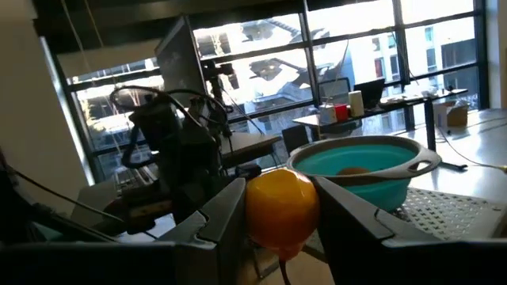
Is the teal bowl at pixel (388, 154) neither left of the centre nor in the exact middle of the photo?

yes

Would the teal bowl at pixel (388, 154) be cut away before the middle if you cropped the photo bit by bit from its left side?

no

